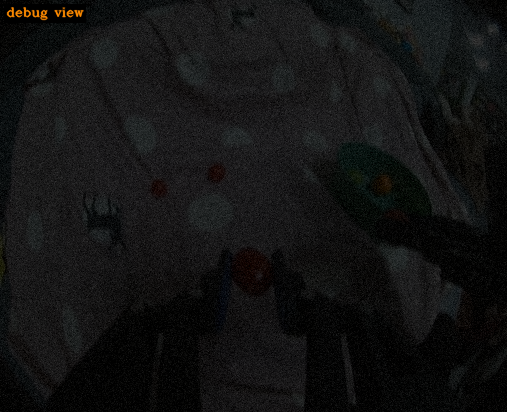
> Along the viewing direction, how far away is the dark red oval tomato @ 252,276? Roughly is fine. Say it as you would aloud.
one hundred millimetres
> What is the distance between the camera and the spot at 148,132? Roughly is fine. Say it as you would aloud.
two hundred seventy-eight millimetres
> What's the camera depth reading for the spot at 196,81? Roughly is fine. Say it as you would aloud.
two hundred eighty-eight millimetres
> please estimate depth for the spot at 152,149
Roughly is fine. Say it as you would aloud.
two hundred eighty-four millimetres
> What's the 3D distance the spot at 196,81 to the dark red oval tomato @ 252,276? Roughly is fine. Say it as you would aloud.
three hundred forty-three millimetres
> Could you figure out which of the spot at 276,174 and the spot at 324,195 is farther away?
the spot at 276,174
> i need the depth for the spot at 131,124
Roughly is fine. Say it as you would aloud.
two hundred fifty-five millimetres
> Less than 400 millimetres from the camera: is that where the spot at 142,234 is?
yes
